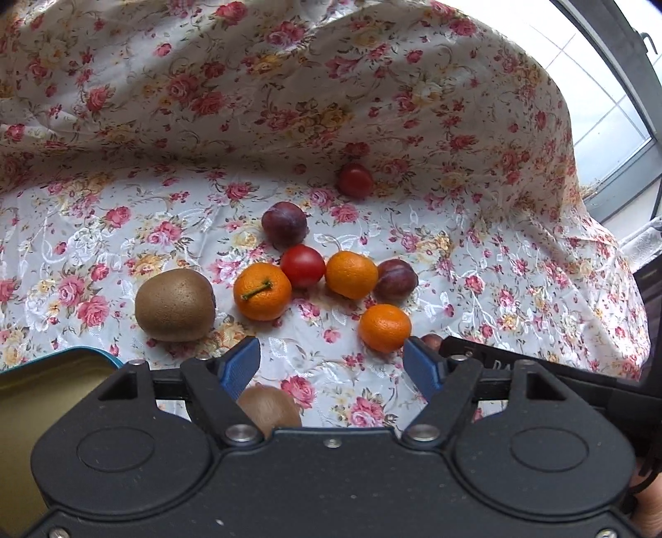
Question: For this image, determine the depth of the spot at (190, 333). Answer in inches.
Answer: Approximately 7.4 inches

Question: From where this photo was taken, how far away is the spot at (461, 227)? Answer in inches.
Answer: Approximately 13.9 inches

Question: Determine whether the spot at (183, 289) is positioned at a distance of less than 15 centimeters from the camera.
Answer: No

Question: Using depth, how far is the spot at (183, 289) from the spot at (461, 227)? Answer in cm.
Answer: Approximately 31.2 centimeters

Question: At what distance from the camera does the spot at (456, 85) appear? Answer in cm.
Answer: Approximately 25.1 centimeters

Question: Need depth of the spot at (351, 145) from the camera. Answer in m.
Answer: Approximately 0.297 meters

